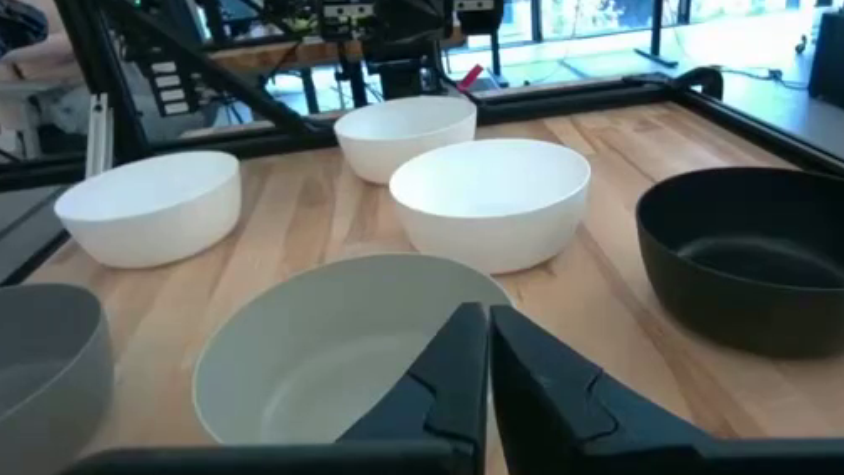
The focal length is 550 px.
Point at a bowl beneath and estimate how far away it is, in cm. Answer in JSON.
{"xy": [306, 358], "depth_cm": 32.7}
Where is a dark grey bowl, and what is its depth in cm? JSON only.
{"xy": [10, 346], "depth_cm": 35.1}
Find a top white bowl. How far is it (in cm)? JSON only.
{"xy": [373, 148], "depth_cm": 55.7}
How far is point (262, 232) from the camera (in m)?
0.518
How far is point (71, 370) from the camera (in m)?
0.267
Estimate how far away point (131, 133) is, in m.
0.692
